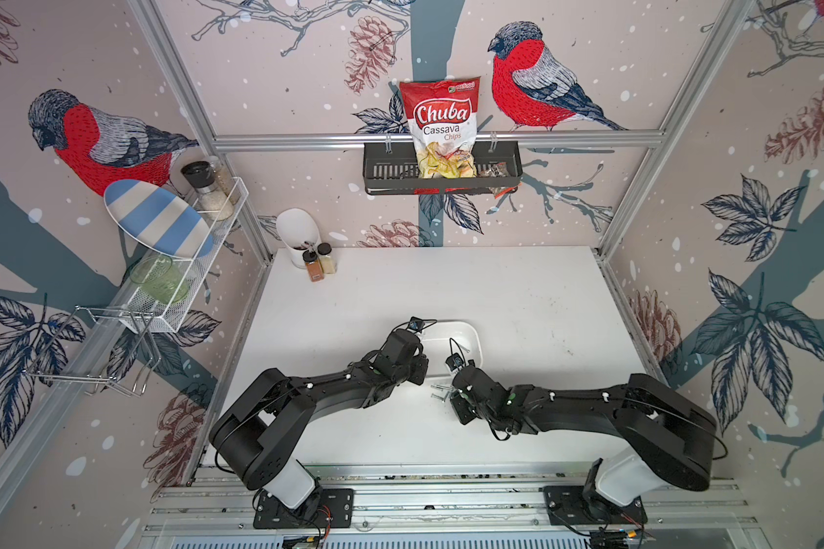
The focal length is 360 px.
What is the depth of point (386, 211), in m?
1.169
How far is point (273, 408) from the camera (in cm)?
51.1
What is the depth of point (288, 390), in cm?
50.4
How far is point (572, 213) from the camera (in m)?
1.196
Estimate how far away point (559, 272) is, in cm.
118.5
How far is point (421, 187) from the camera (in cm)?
90.7
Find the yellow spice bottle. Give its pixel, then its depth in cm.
(326, 257), 112.1 cm
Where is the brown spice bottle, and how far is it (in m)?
(315, 272), 1.129 m
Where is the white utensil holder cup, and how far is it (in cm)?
(297, 228), 112.9 cm
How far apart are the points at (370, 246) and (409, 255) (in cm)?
14.4
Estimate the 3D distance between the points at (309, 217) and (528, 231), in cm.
73.7
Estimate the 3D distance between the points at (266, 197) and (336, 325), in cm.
45.7
